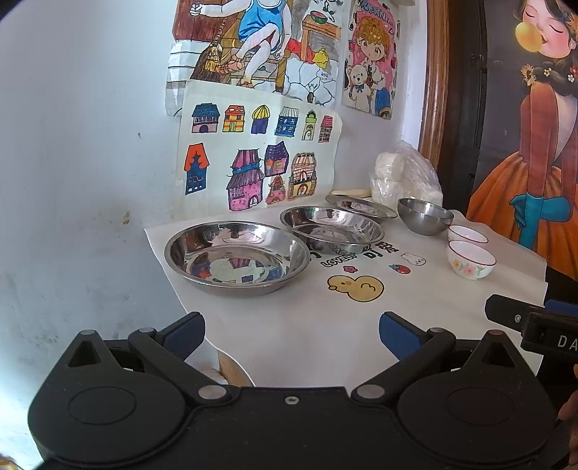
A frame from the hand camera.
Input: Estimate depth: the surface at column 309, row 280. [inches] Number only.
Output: 12.0
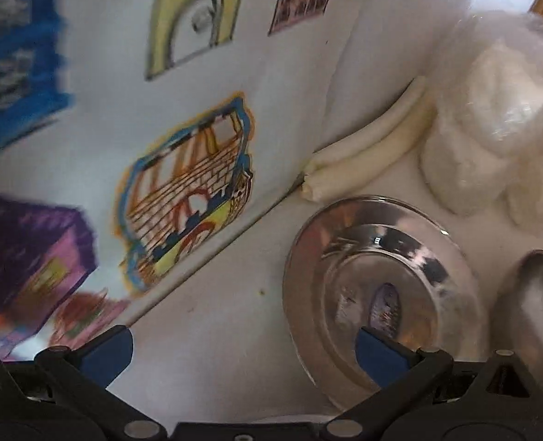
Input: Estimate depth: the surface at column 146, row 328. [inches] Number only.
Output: 6.8
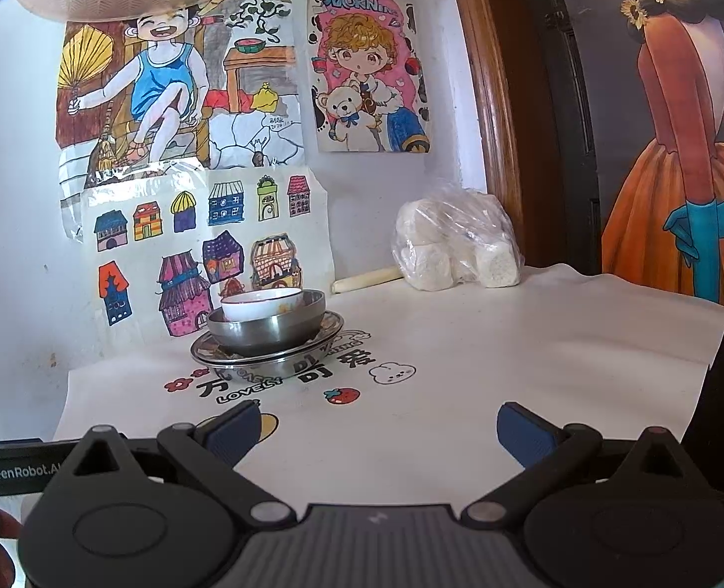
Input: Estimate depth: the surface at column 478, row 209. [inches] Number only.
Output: 20.2
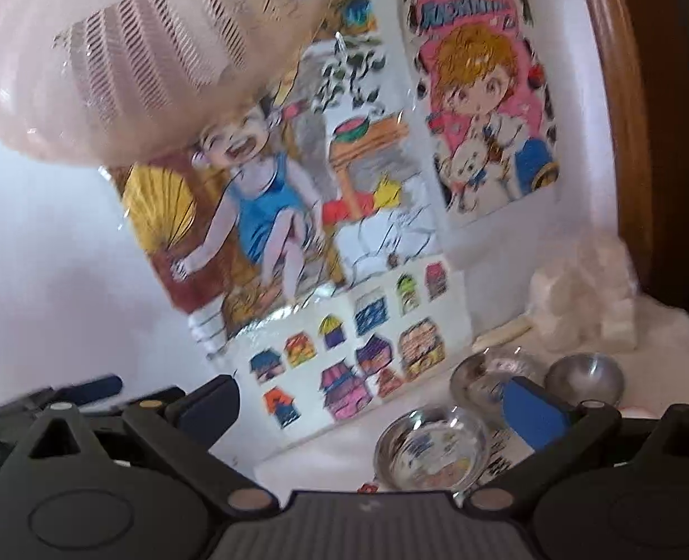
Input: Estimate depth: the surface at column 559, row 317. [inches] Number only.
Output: 22.8
